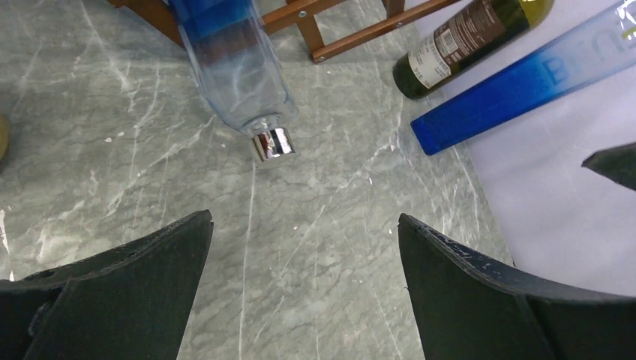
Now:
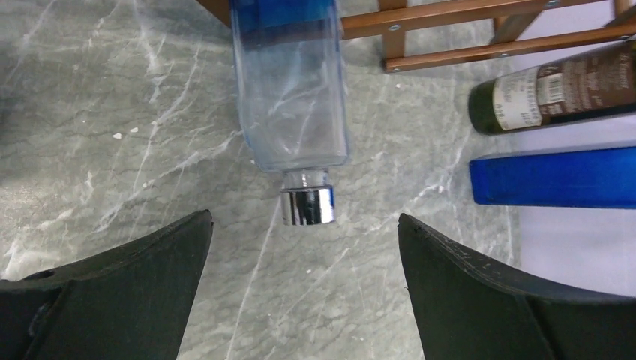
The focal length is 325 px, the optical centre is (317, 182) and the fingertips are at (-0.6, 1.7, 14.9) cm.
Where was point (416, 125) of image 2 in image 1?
[354, 100]
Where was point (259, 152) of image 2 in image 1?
[222, 111]
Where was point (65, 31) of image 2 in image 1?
[52, 70]
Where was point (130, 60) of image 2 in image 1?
[106, 83]
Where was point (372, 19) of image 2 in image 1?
[283, 11]
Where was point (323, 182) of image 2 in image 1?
[277, 123]
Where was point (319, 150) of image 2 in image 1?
[264, 96]
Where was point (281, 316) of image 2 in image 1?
[281, 268]
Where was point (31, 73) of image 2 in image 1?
[32, 102]
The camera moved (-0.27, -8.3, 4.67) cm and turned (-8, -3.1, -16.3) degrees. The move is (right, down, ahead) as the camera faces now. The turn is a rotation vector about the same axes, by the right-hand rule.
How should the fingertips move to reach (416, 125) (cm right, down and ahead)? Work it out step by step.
Match in image 1: (354, 100)
Lens distortion: small
Without the rotation = (354, 100) rotated by (8, 3.1, 16.3) degrees = (403, 66)
Parallax in y = 66 - 125 = -59 px
Pixels from centre = 66 - 182 = -116 px
Depth = (focal length × move down - pixels from centre × move ahead) / parallax = (325 × (-8.3) - (-116) × 4.67) / (-59) = (-2697.5 - (-541.72)) / (-59) = -2155.78 / (-59) = 36.5 cm
Right of the camera ≈ 11.3 cm
Down from the camera ≈ -6.4 cm
Offset = (right, down, depth) - fingertips = (11.3, -6.4, 36.5) - (-0.6, 1.7, 14.9) = (11.9, -8.1, 21.6) cm
Between the fingers? no
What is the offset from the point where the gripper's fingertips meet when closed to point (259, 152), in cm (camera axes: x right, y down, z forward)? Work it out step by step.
Match in image 1: (222, 111)
Lens distortion: small
Without the rotation = (222, 111) rotated by (8, 3.1, 16.3) degrees = (268, 41)
Parallax in y = 41 - 152 = -111 px
Pixels from centre = 41 - 182 = -141 px
Depth = (focal length × move down - pixels from centre × move ahead) / parallax = (325 × (-8.3) - (-141) × 4.67) / (-111) = (-2697.5 - (-658.47)) / (-111) = -2039.03 / (-111) = 18.4 cm
Right of the camera = (x - centre x) × depth / focal length = (259 - 317) × 18.4 / 325 = -3.3 cm
Down from the camera = (y - centre y) × depth / focal length = (152 - 182) × 18.4 / 325 = -1.7 cm
Offset = (right, down, depth) - fingertips = (-3.3, -1.7, 18.4) - (-0.6, 1.7, 14.9) = (-2.7, -3.4, 3.5) cm
Between the fingers? no
